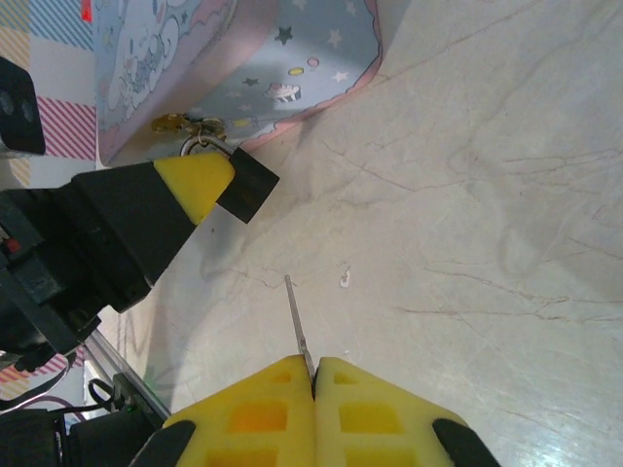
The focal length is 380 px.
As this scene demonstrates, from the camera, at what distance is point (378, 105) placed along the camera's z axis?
0.554 ft

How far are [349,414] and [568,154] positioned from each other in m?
0.101

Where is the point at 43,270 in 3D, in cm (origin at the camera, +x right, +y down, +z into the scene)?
(-10.0, 1.4, 14.4)

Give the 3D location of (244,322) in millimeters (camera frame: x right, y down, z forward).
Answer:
(-41, 58, 254)

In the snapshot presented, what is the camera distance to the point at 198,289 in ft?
1.008

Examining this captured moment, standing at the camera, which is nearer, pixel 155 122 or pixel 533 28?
pixel 533 28

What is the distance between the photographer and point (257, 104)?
18.2 cm

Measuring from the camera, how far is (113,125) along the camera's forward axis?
0.219 meters

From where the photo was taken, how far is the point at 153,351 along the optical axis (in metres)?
0.387

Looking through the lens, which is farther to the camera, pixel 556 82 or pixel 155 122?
pixel 155 122

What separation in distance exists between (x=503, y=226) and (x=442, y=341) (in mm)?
49

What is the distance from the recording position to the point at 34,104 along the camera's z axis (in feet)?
0.633

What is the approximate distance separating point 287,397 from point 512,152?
0.108 metres

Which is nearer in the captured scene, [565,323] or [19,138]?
[565,323]

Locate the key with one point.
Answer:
(296,319)

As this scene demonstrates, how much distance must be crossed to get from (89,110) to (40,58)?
9.1cm

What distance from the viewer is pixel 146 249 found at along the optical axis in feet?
0.570

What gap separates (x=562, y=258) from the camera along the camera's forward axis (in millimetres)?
116

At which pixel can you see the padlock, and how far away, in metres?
(245, 185), 0.201 metres
